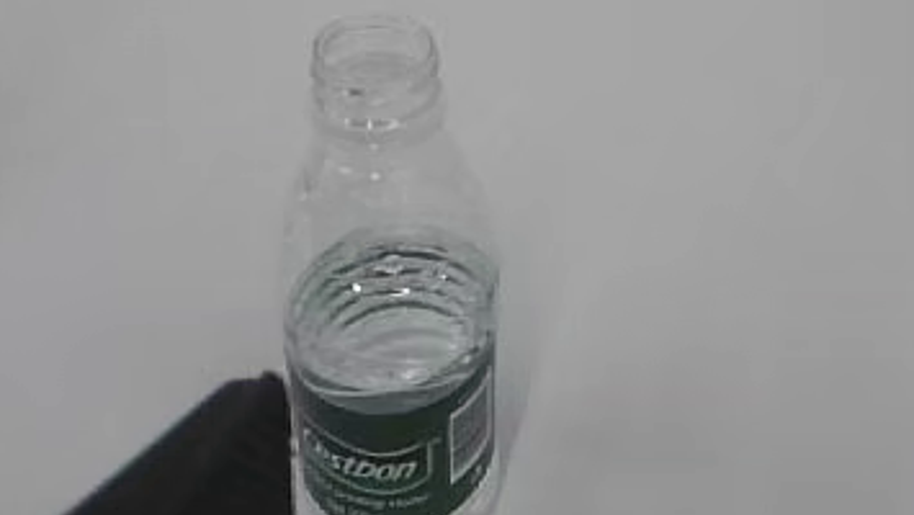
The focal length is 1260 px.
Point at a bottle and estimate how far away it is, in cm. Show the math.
Position in the image: (392, 263)
Endpoints: (287, 292), (495, 292)
Apparent size = 495 − 287 = 208 px
True size ≈ 5.3 cm
Distance = focal length × true size ÷ apparent size = 1260 × 5.3 ÷ 208 = 32.1 cm
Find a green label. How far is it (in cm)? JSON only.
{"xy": [382, 472], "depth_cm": 34.6}
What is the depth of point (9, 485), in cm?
40.1
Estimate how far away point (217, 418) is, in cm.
10.3
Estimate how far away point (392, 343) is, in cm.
32.5
